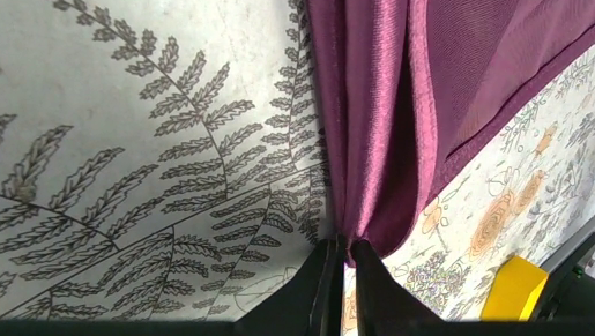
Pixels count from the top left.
Input: does the surface at (19, 129) sit closer to the lens than the surface at (399, 236) does
True or false?
Output: True
Input: distance from camera to the surface at (254, 73)?
Output: ~101 mm
Input: how far past the surface at (153, 256) is the surface at (459, 27), depth-wise
Output: ~29 mm
Input: How far off is the surface at (535, 1) from whoever took this picture?
Output: ~165 mm
Input: How far is the surface at (244, 134) from me, looking through this camera?
Output: ~107 mm
Input: how far is it the surface at (244, 134) to the surface at (254, 73)
Output: ~14 mm
